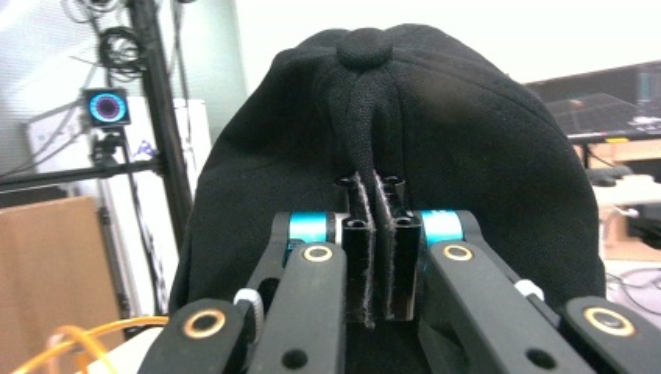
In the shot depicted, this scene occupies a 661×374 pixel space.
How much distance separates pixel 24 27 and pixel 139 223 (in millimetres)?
1777

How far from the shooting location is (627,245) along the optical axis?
201.7 centimetres

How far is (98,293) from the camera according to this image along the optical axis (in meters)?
1.653

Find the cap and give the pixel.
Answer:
(390,156)

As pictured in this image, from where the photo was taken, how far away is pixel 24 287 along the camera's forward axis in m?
1.414

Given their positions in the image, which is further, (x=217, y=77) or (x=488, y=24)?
(x=217, y=77)

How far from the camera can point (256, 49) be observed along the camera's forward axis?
350.0cm

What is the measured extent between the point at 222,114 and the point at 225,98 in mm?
168

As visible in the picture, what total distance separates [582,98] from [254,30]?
299.5 cm

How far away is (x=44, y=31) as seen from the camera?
2106 millimetres

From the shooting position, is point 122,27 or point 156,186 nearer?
point 122,27

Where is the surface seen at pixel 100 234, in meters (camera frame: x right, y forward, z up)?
(-1.171, 1.712, -0.245)

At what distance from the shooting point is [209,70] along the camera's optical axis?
3220mm

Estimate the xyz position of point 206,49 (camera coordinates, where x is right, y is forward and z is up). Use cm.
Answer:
(-117.6, 319.6, 130.3)

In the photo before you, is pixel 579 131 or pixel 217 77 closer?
pixel 579 131

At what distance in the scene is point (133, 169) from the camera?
4.063ft

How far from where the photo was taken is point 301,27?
320.0 centimetres

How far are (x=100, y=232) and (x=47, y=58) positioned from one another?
4.176ft
